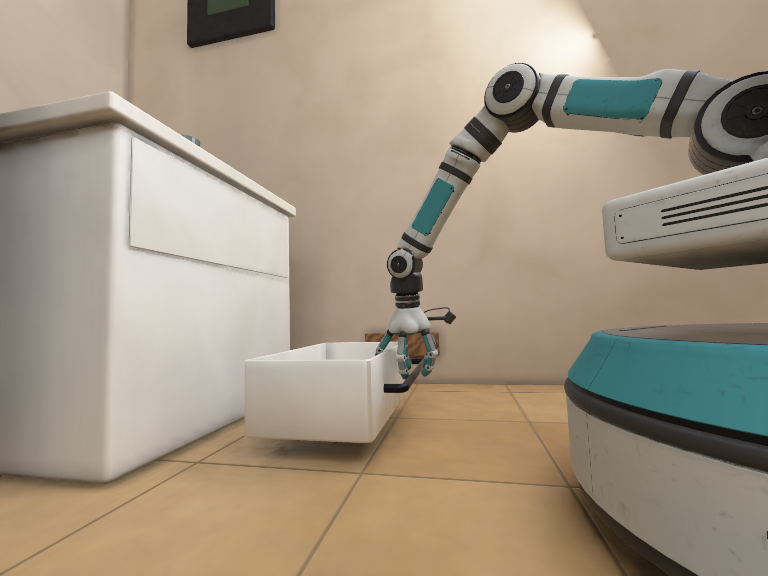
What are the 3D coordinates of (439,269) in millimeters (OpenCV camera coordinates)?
(239, -80, 1515)

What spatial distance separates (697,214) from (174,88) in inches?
91.28

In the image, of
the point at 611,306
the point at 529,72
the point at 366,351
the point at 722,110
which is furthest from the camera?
the point at 611,306

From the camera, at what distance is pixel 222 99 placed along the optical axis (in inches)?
71.40

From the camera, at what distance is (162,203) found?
2.583ft

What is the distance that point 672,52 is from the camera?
4.525ft

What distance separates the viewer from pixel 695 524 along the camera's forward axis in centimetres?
31.3

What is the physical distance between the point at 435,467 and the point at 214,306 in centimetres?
68.4

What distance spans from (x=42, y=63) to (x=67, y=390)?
1723 mm

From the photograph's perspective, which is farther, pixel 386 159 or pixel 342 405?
pixel 386 159

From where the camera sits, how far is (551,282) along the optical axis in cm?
141.5

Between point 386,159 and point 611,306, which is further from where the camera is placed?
point 386,159

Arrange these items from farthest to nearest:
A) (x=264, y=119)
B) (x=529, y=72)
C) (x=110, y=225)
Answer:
(x=264, y=119), (x=110, y=225), (x=529, y=72)

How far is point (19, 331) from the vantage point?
0.712 metres

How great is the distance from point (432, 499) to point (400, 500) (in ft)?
0.168

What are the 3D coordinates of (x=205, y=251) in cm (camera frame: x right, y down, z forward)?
(-46.4, -9.5, 91.4)

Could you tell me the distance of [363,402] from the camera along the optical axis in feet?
2.239

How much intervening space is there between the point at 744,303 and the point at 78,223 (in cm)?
200.2

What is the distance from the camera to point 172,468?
2.343 feet

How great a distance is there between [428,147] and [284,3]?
1.091 meters

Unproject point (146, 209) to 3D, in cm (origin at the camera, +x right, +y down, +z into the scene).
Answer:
(-50.4, -16.6, 74.6)

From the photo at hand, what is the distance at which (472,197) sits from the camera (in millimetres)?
1506
